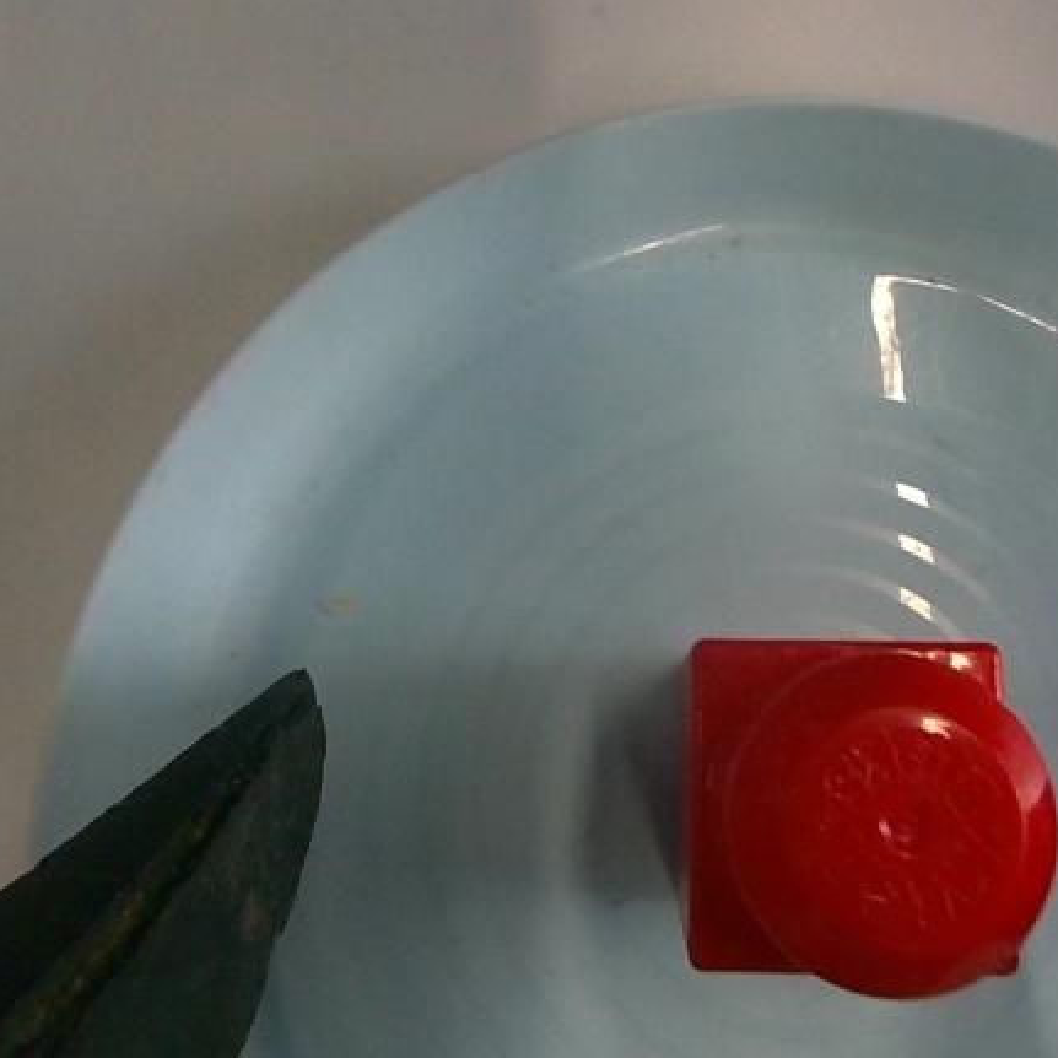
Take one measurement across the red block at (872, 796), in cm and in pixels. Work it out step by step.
Actual span: about 2.7 cm
Edge pixels: (872, 641), (872, 995)
Apparent span = 995 - 641 = 354 px
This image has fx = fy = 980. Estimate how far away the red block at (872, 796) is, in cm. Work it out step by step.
Distance from the camera = focal length * actual span / apparent span = 980 * 2.7 / 354 = 7.5 cm
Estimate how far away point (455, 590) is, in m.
0.138
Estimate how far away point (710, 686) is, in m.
0.094
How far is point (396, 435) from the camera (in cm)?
14.3
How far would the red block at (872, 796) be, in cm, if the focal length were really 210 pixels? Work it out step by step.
Distance from the camera = focal length * actual span / apparent span = 210 * 2.7 / 354 = 1.6 cm
